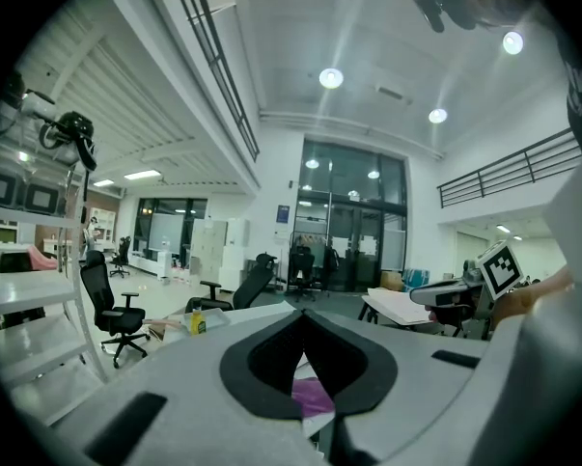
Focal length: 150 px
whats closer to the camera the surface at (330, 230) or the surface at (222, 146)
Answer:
The surface at (222, 146).
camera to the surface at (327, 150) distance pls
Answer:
13.5 feet.
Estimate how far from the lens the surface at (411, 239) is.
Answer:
11.7 feet.
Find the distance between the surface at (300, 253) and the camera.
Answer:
9.7 feet.
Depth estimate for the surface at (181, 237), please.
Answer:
12.7 feet.
